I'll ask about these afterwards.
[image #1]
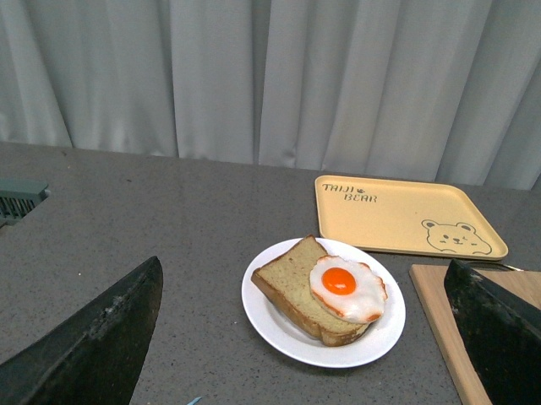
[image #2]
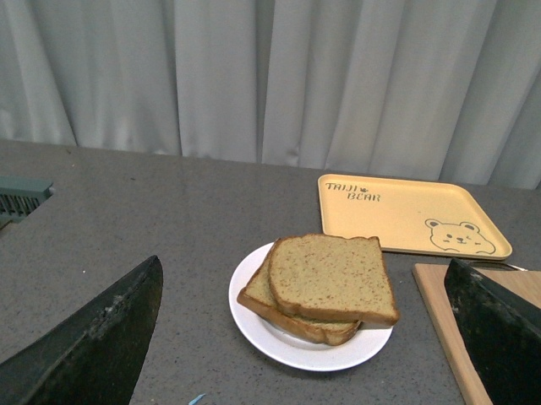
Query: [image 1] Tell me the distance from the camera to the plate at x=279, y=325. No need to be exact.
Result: It's 40 centimetres away.
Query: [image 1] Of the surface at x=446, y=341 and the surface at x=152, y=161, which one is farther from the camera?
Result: The surface at x=152, y=161 is deeper.
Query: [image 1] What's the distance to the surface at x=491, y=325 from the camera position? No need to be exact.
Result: Maybe 8 centimetres.
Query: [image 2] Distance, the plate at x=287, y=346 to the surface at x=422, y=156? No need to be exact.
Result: Around 55 centimetres.
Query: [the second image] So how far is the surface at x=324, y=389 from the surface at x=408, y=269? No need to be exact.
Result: About 24 centimetres apart.
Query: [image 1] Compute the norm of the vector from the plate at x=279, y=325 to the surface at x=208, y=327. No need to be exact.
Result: About 8 centimetres.
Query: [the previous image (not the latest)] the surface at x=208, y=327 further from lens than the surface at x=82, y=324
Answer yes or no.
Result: yes
